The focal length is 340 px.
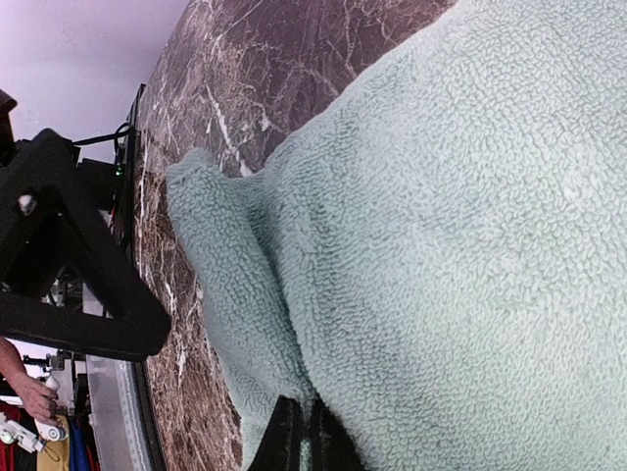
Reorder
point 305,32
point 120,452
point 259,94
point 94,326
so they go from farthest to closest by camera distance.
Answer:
point 120,452, point 259,94, point 305,32, point 94,326

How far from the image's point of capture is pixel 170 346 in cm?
21.0

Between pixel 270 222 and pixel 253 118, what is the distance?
7.7 centimetres

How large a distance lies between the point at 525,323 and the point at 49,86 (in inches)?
26.14

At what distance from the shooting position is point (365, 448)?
0.07m

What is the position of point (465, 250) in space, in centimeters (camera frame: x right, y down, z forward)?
(3.6, 0.3, 6.8)

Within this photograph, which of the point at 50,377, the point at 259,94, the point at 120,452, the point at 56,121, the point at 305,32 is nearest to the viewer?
the point at 305,32

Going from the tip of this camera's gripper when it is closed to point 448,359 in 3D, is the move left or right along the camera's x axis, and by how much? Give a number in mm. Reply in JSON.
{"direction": "right", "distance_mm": 32}

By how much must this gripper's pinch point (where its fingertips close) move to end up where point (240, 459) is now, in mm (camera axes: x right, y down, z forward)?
(-31, 55, 41)

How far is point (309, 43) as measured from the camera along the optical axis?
13.7 centimetres

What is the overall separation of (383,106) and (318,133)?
2.5cm

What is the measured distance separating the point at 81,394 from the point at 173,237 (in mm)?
724

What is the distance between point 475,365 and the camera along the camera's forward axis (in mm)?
62

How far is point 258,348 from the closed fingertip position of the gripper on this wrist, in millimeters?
24

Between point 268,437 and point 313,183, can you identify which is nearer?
point 268,437

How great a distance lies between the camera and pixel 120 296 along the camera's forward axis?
0.10m

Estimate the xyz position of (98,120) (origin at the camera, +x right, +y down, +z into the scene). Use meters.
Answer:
(-0.383, -0.215, 0.518)

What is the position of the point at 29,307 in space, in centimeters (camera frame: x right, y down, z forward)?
(-8.0, 2.1, 7.3)

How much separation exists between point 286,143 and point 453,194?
68mm

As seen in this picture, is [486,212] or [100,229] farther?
[100,229]

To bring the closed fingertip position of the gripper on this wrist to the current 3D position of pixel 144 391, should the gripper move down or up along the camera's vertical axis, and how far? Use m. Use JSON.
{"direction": "down", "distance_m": 0.085}

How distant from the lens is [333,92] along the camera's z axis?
120 millimetres

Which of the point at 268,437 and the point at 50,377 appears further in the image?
the point at 50,377

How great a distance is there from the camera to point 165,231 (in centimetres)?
24.4

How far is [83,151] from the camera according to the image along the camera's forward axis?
0.51m

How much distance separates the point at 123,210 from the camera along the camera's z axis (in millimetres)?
353

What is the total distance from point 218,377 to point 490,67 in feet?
0.56
